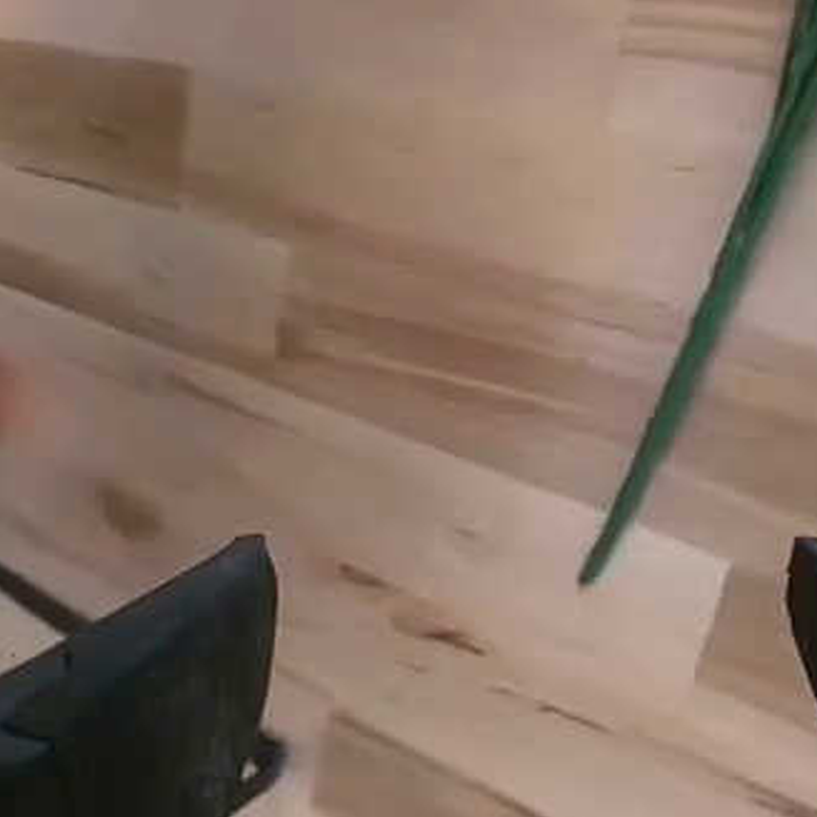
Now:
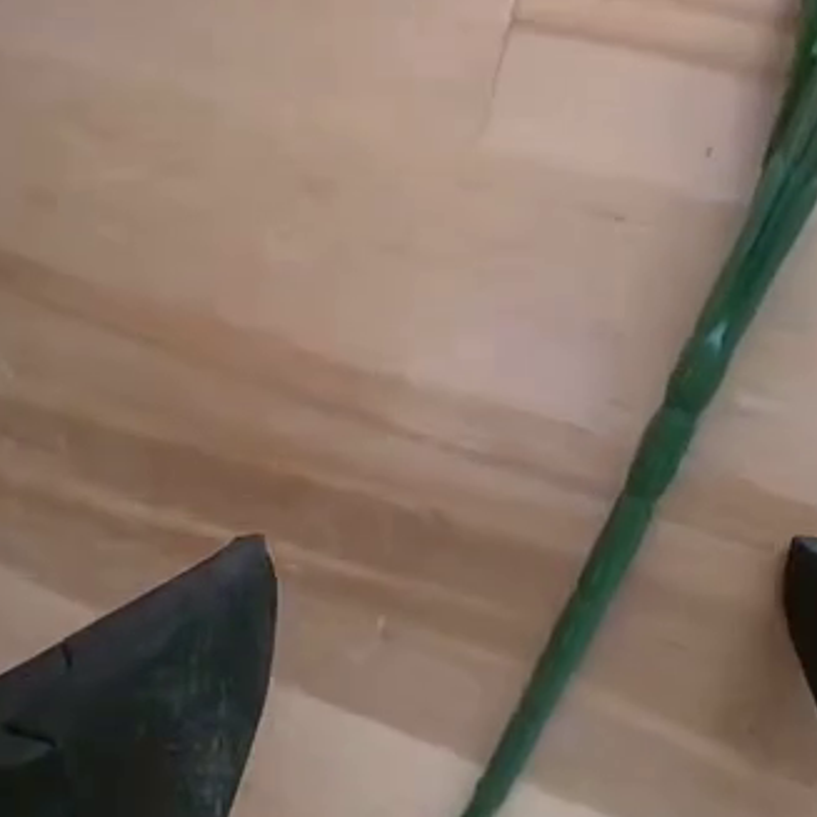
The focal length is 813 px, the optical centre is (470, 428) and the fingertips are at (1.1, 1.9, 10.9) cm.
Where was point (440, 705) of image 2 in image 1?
[581, 477]
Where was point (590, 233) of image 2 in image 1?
[671, 180]
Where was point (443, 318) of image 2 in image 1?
[582, 240]
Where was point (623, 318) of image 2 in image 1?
[689, 233]
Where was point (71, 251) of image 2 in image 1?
[361, 211]
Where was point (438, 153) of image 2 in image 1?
[578, 137]
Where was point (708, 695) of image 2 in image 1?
[739, 466]
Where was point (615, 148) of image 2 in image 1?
[685, 127]
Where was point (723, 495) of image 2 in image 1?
[749, 342]
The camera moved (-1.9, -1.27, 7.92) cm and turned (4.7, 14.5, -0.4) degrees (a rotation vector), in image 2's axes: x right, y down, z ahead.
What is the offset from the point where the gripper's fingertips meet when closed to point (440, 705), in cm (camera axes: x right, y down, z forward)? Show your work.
Match in image 1: (581, 477)
Lens distortion: small
With the camera's turn undone = (581, 477) rotated by (-4.7, -14.5, 0.4) degrees = (373, 545)
Shift in y = 545 − 705 = -160 px
Pixels from centre = 545 − 428 = 117 px
Depth = (focal length × move down − pixels from centre × move ahead) / shift = (813 × (-1.27) − 117 × 7.92) / (-160) = (-1032.51 − 926.64) / (-160) = -1959.15 / (-160) = 12.2 cm
Right of the camera = (x − centre x) × depth / focal length = (440 − 470) × 12.2 / 813 = -0.5 cm
Down from the camera = (y − centre y) × depth / focal length = (705 − 428) × 12.2 / 813 = 4.2 cm
From the fingertips = (right, down, depth) − fingertips = (-0.5, 4.2, 12.2) − (1.1, 1.9, 10.9) = (-1.6, 2.3, 1.3) cm
Between the fingers? no
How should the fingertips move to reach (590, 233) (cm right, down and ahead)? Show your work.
Match in image 1: (671, 180)
Lens distortion: small
With the camera's turn undone = (671, 180) rotated by (-4.7, -14.5, 0.4) degrees = (461, 258)
Shift in x = 461 − 590 = -129 px
Pixels from centre = 461 − 470 = -9 px
Depth = (focal length × move right − pixels from centre × move ahead) / shift = (813 × (-1.9) − (-9) × 7.92) / (-129) = (-1544.7 − (-71.28)) / (-129) = -1473.42 / (-129) = 11.4 cm
Right of the camera = (x − centre x) × depth / focal length = (590 − 470) × 11.4 / 813 = 1.7 cm
Down from the camera = (y − centre y) × depth / focal length = (233 − 428) × 11.4 / 813 = -2.7 cm
From the fingertips = (right, down, depth) − fingertips = (1.7, -2.7, 11.4) − (1.1, 1.9, 10.9) = (0.6, -4.6, 0.5) cm
Between the fingers? no
